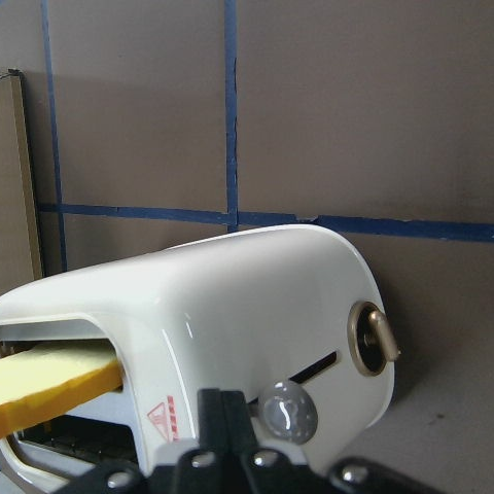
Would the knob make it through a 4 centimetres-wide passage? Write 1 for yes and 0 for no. 1
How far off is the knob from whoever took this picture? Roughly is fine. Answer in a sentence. The z-distance from the camera to the knob is 18 centimetres.
